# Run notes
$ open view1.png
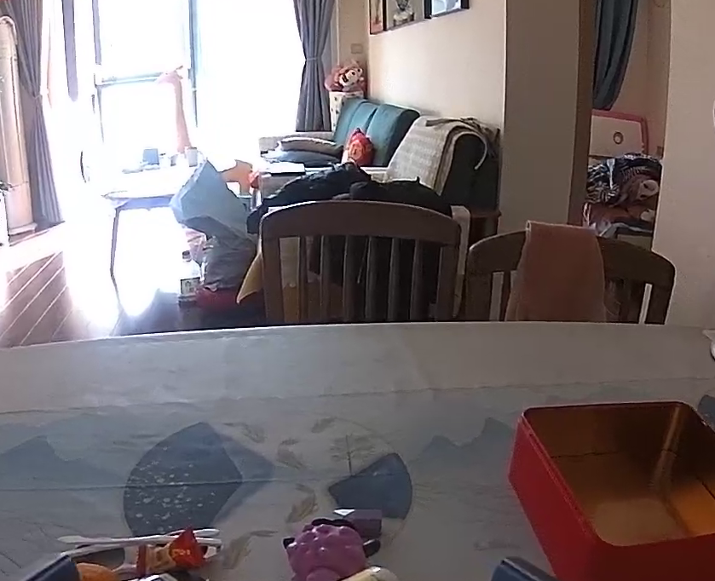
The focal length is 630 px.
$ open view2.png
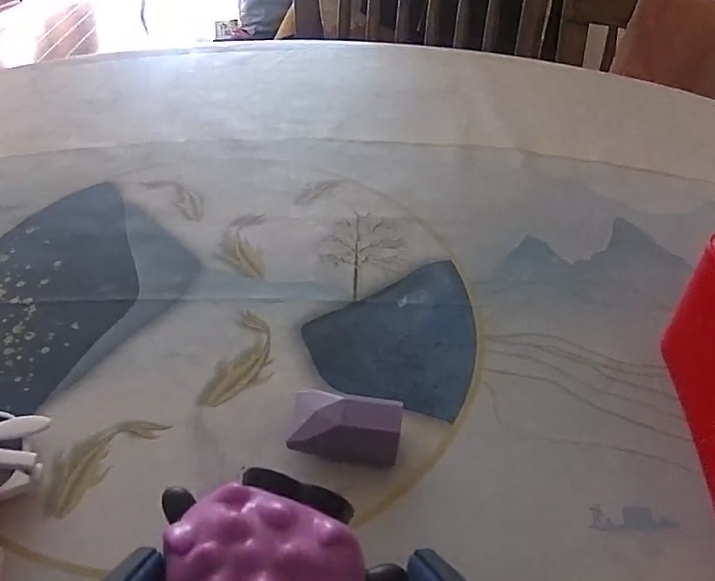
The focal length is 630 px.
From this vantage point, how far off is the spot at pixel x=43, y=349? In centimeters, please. 24
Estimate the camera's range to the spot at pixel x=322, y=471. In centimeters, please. 20
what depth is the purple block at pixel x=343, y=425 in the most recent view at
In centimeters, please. 20
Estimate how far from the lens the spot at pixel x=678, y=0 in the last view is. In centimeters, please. 78
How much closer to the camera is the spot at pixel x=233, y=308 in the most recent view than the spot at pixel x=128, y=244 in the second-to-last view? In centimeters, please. 325
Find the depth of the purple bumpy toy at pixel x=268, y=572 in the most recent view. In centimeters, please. 11
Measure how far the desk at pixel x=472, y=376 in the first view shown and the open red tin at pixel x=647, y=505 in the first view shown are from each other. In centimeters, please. 26
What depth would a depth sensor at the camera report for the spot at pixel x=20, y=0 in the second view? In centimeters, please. 349
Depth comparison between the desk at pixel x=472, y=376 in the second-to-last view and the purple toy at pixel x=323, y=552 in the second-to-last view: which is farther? desk
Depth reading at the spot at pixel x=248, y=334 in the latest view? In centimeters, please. 25
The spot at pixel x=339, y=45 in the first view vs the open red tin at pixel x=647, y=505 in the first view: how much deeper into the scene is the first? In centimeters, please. 424
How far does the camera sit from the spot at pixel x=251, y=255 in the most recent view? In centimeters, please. 29
